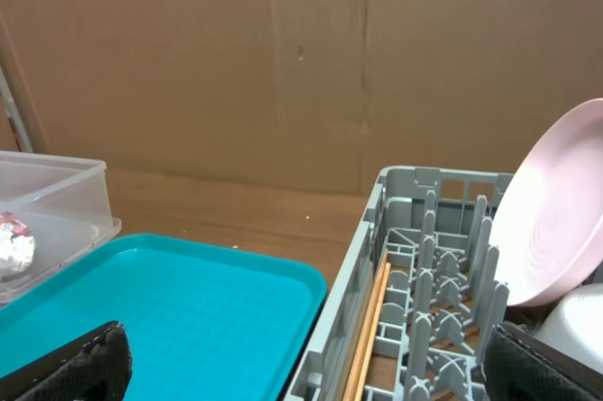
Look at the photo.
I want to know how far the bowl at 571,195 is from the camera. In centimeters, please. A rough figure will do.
about 31 centimetres
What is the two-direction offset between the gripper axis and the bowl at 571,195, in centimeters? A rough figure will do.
22 centimetres to the right / 5 centimetres down
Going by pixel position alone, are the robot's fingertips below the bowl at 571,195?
yes
